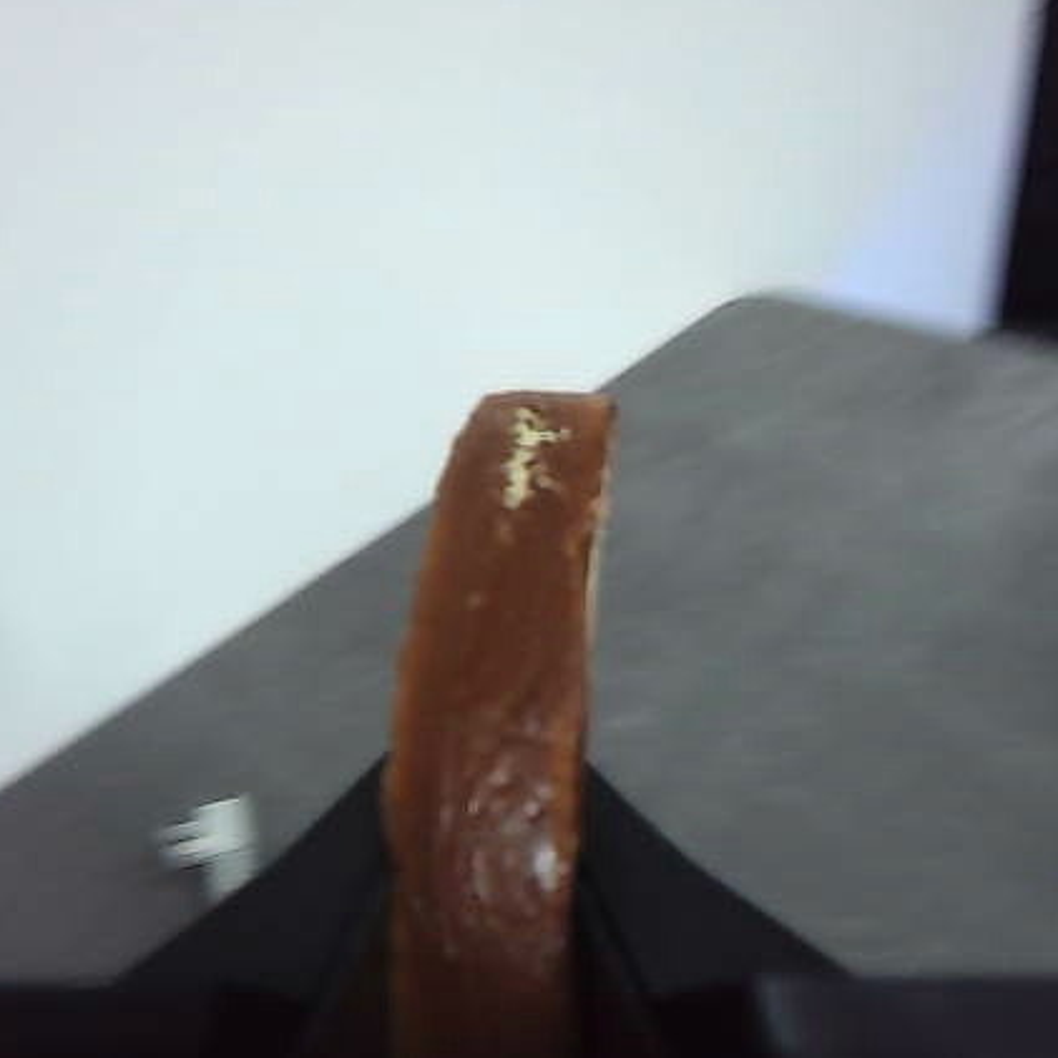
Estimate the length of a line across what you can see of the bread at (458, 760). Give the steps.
Physical size ≈ 1.6 cm
Opposite edges: (390, 756), (580, 768)
Size in the image = √((580 - 390)² + (768 - 756)²) = 190 px
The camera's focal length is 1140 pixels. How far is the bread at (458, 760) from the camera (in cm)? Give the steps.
Distance from the camera = focal length × physical size / size in the image = 1140 × 1.6 / 190 = 9.6 cm
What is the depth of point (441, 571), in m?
0.098
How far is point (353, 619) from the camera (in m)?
0.794
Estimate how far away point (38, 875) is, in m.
0.641
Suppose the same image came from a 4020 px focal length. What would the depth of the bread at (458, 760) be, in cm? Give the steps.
Distance from the camera = focal length × physical size / size in the image = 4020 × 1.6 / 190 = 33.9 cm
